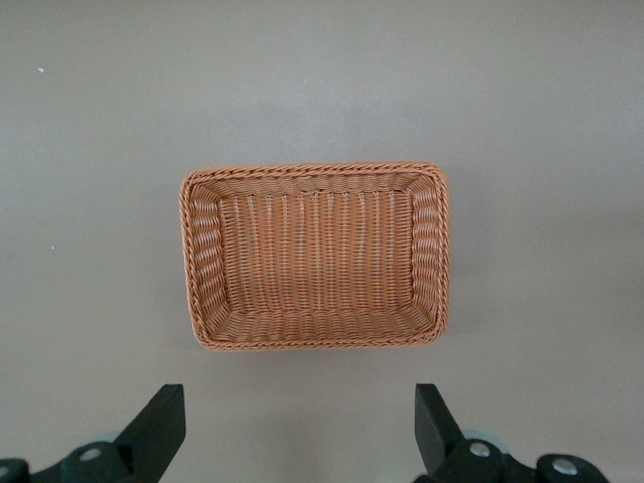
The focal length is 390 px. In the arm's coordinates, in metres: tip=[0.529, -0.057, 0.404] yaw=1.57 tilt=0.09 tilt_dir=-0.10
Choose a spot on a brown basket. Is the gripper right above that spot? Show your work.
Brown basket: pixel (309, 256)
Where the gripper would land: (320, 238)
Offset right in the picture ≈ -0.017 m
Offset up in the picture ≈ -0.025 m
Picture right, in the arm's axes = (cos(yaw), sin(yaw)) = (cos(1.57), sin(1.57)) = (0.001, 1.000)
Picture up, in the arm's axes = (-sin(yaw), cos(yaw)) = (-1.000, 0.001)
Move = offset right × picture right + offset up × picture up = -0.017 × (0.001, 1.000) + (-0.025) × (-1.000, 0.001) = (0.025, -0.017) m
Target = tip + move = (0.529, -0.057) + (0.025, -0.017) = (0.554, -0.074) m
Distance to move = √(0.025² + (-0.017)²) = 0.030 m
Lined up (within 0.02 m)? 0.030 ≥ 0.02, so no
